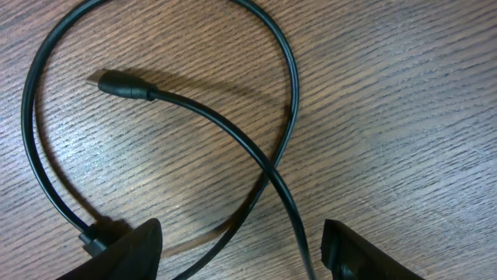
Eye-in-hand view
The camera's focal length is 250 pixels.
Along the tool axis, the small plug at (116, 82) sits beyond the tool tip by 1.0 in.
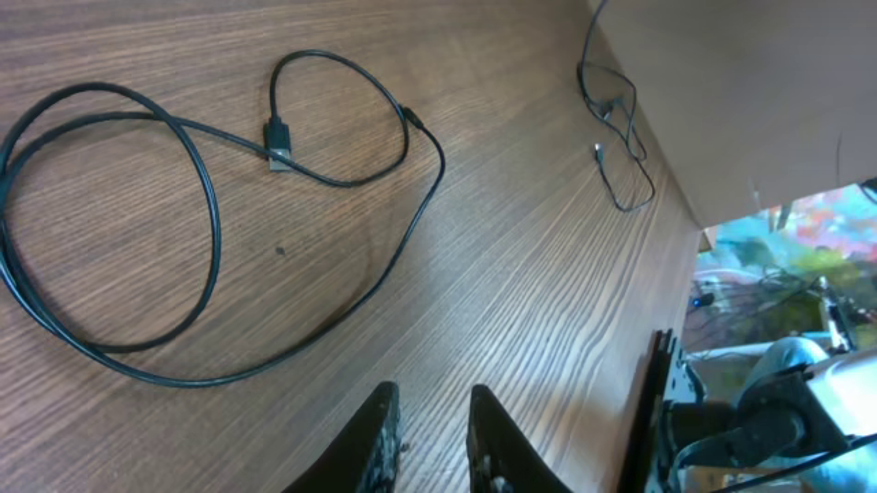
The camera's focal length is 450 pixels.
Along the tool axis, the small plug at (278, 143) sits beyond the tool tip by 7.8 in.
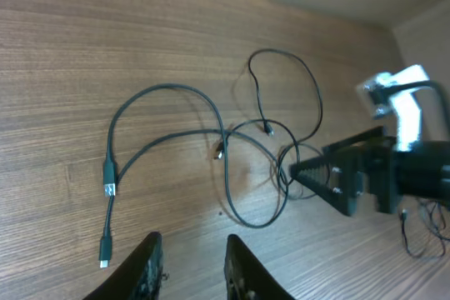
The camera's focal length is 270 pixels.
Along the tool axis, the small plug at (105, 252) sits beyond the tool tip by 5.5 in.
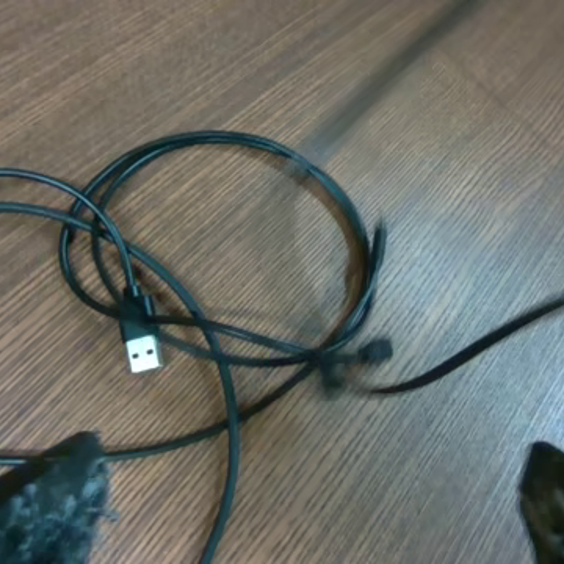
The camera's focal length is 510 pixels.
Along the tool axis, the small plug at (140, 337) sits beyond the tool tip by 4.0 in.
